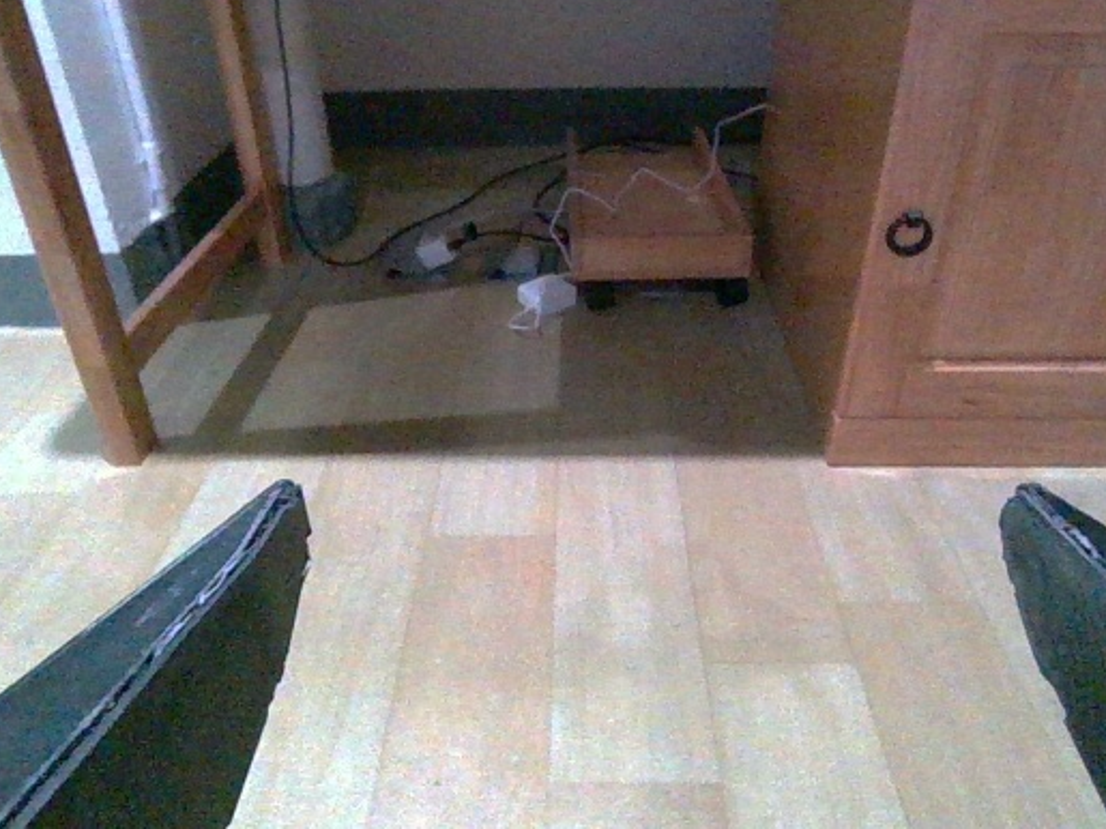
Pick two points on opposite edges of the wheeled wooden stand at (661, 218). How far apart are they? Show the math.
Physical size ≈ 25.8 cm
Edges: (569, 220), (743, 217)
Apparent size = √((743 - 569)² + (220 - 217)²) = 174 px
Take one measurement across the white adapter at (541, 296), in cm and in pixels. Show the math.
Physical size ≈ 8.0 cm
Edges: (521, 304), (574, 286)
Apparent size = √((574 - 521)² + (304 - 286)²) = 56 px
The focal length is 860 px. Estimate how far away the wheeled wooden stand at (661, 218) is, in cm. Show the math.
Distance = focal length · physical size / apparent size = 860 · 25.8 / 174 = 127.5 cm
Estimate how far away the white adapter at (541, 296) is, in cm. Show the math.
Distance = focal length · physical size / apparent size = 860 · 8.0 / 56 = 122.9 cm
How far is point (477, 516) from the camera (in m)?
0.870
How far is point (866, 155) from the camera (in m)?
0.807
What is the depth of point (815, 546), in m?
0.829
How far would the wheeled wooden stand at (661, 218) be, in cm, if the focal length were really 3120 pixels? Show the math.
Distance = focal length · physical size / apparent size = 3120 · 25.8 / 174 = 462.6 cm
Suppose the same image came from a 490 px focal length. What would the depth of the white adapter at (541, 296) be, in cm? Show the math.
Distance = focal length · physical size / apparent size = 490 · 8.0 / 56 = 70.0 cm
